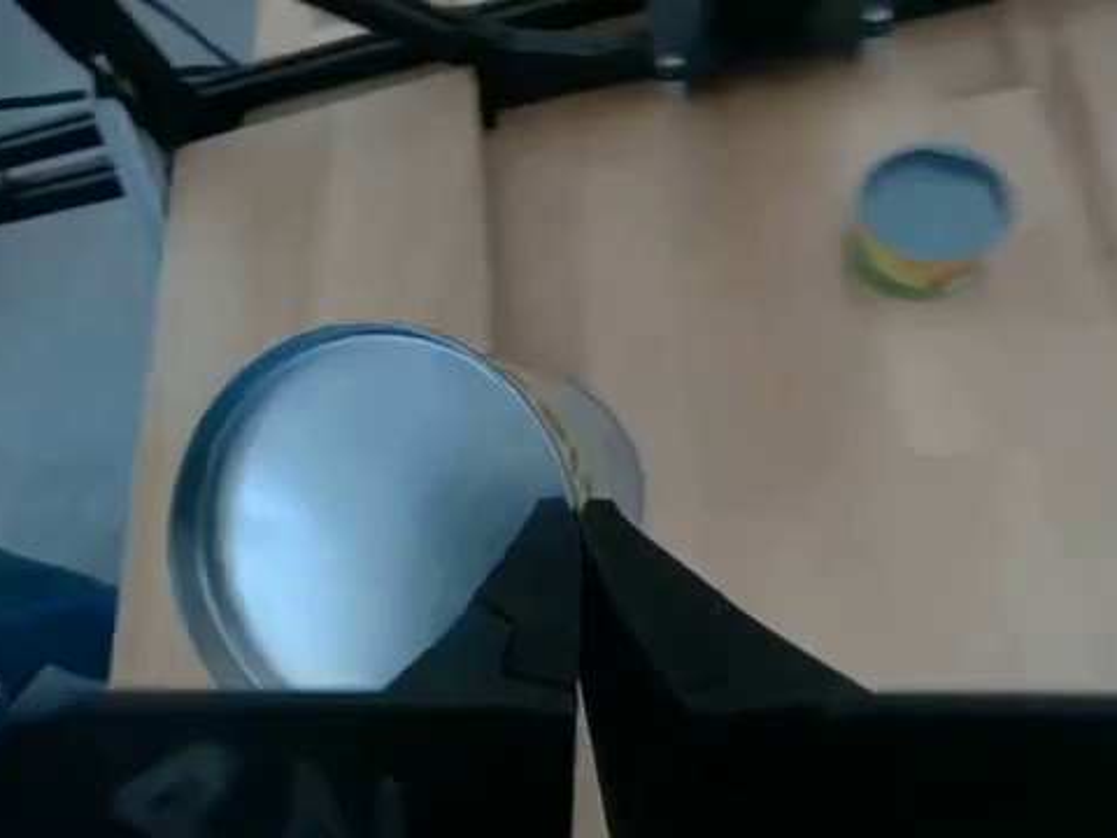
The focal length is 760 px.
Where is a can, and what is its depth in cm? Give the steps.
Position in the image: (931, 224)
Edges: (933, 147), (933, 294)
Size in pixels = 294 − 147 = 147 px
Actual size ≈ 6.8 cm
Distance = focal length × actual size ÷ size in pixels = 760 × 6.8 ÷ 147 = 35.2 cm
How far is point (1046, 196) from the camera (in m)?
0.35
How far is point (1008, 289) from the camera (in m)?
0.34
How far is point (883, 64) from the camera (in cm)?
40.6
